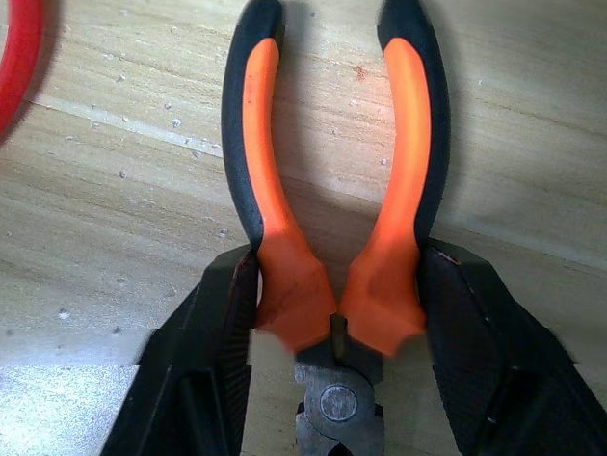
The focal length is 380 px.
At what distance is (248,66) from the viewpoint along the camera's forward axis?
9.3cm

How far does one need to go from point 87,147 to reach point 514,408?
125 millimetres

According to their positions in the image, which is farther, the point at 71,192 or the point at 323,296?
the point at 71,192

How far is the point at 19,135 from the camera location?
0.376ft

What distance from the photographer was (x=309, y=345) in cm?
9.0

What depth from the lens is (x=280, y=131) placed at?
4.26 inches

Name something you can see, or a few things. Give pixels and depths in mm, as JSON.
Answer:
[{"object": "pliers", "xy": [392, 188], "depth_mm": 92}]

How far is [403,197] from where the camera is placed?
9.0 centimetres

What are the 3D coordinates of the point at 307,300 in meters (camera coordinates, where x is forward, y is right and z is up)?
(0.089, 0.001, -0.017)

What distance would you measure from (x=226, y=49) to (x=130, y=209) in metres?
0.056

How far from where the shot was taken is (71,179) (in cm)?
11.3

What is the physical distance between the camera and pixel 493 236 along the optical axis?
106mm

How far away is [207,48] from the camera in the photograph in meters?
0.113

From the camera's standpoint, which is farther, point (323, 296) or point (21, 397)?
point (21, 397)

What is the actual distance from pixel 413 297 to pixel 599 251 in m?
0.059

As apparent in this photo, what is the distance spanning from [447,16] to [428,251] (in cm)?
6.9

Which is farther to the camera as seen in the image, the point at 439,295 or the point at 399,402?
the point at 399,402

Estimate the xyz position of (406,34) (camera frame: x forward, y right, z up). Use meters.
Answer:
(0.089, 0.024, 0.046)
